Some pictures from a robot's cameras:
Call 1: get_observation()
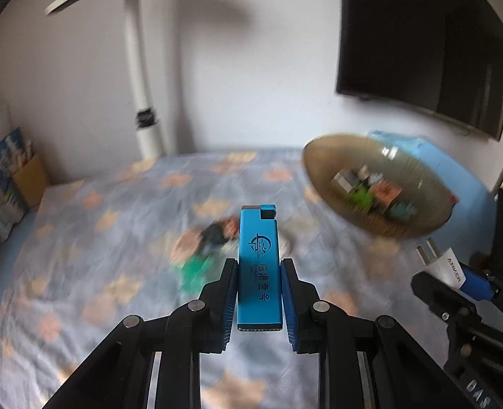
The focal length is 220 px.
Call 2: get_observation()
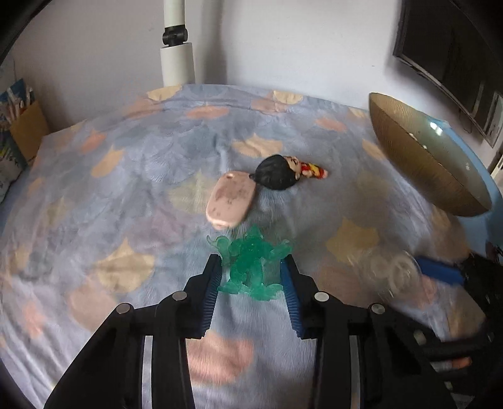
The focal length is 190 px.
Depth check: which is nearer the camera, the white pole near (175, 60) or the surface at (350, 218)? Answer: The surface at (350, 218) is nearer.
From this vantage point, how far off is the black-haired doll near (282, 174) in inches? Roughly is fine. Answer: About 6 inches.
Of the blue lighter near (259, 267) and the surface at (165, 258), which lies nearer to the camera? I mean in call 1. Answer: Closer: the blue lighter near (259, 267)
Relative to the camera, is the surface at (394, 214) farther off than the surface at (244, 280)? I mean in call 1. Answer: Yes.
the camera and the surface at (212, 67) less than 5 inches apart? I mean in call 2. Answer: No.
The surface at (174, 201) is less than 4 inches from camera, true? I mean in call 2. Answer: No.
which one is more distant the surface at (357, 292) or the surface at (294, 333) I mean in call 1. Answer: The surface at (357, 292) sits farther back.
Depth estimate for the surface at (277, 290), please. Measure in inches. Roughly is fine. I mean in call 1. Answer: Roughly 4 inches.
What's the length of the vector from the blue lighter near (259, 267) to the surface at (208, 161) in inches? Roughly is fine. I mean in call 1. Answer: Just about 12 inches.
